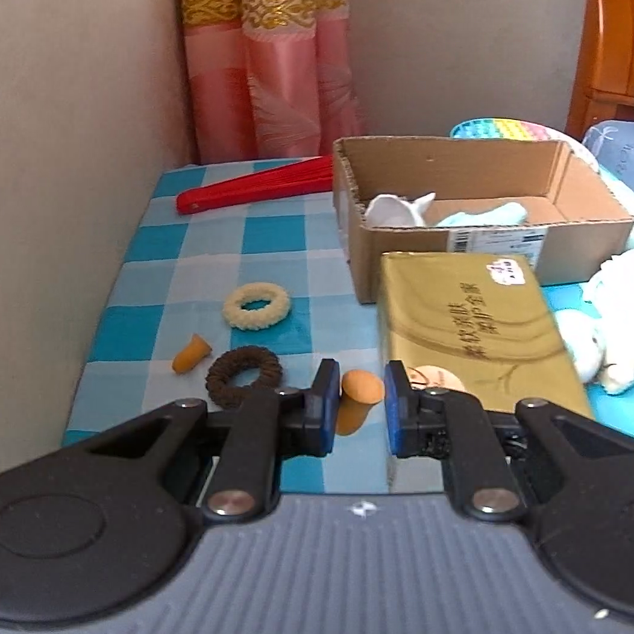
(1) Suppose a robot drags the orange foam earplug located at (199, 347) a little to the right. Relative to the image, is that away from the centre or toward the centre?
A: toward the centre B: away from the centre
Solution: A
(2) Panning which way, right or left, would be a mistake if you want the orange foam earplug centred in the shot?
A: left B: right
Solution: B
